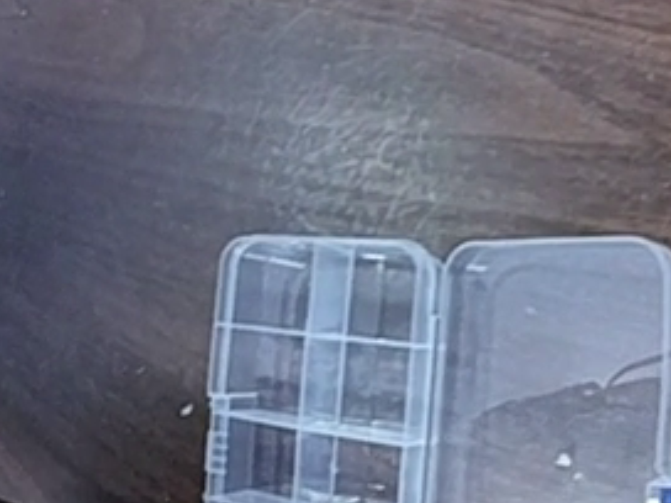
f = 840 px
Of the two, the spot at [134, 151] and the spot at [262, 247], which one is farther back?
Options: the spot at [134, 151] | the spot at [262, 247]
the spot at [134, 151]
Looking at this photo, what's the depth of the spot at [553, 223]?
Options: 15.4 in | 8.3 in
8.3 in
From the camera's point of view, which is nearer: the spot at [667, 378] or the spot at [277, 57]?
Options: the spot at [277, 57] | the spot at [667, 378]
the spot at [667, 378]
what's the real distance the spot at [667, 378] to the spot at [447, 25]
Options: 2.1 in | 4.6 in | 3.1 in | 6.8 in
4.6 in
depth of the spot at [218, 331]
Options: 6.1 in | 9.8 in | 3.7 in
9.8 in
